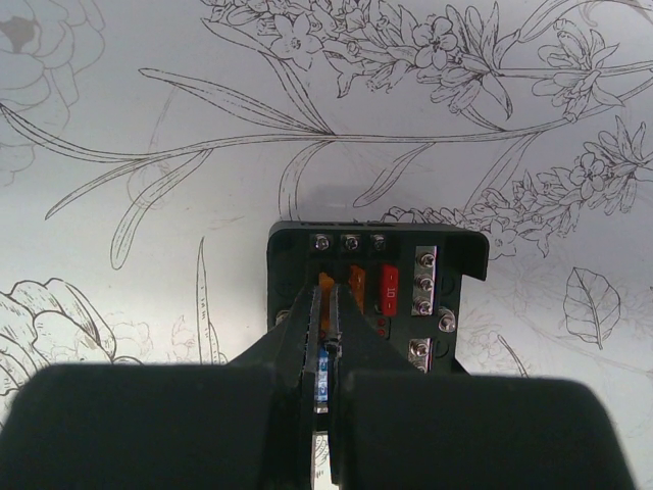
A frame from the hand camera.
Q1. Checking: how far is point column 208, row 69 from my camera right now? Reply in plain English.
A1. The camera depth at point column 208, row 69 is 0.165 metres.

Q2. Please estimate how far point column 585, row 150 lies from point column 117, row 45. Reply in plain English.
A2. A string stretched from point column 585, row 150 to point column 117, row 45 would measure 0.216 metres.

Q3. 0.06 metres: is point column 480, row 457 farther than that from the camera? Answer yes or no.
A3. No.

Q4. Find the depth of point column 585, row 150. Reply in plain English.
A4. The image puts point column 585, row 150 at a depth of 0.195 metres.

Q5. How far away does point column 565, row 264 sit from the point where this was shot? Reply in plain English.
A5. In camera coordinates, point column 565, row 264 has a depth of 0.204 metres.

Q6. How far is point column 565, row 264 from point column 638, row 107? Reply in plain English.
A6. Measured point to point, point column 565, row 264 and point column 638, row 107 are 0.084 metres apart.

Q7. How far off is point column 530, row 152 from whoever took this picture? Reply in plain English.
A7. From the lens, point column 530, row 152 is about 0.191 metres away.

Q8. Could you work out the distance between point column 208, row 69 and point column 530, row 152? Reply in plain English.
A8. Point column 208, row 69 and point column 530, row 152 sit about 0.151 metres from each other.

